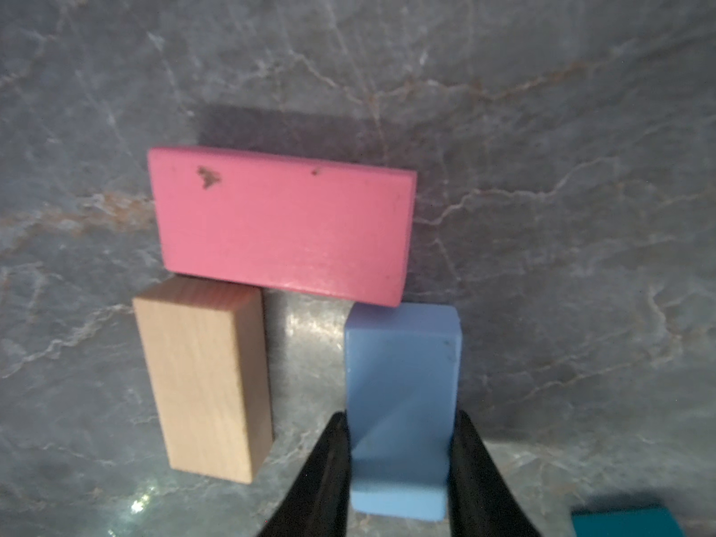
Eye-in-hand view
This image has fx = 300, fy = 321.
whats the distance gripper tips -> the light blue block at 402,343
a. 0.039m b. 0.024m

a

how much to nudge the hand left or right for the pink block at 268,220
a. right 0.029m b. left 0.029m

b

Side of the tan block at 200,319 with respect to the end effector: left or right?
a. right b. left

b

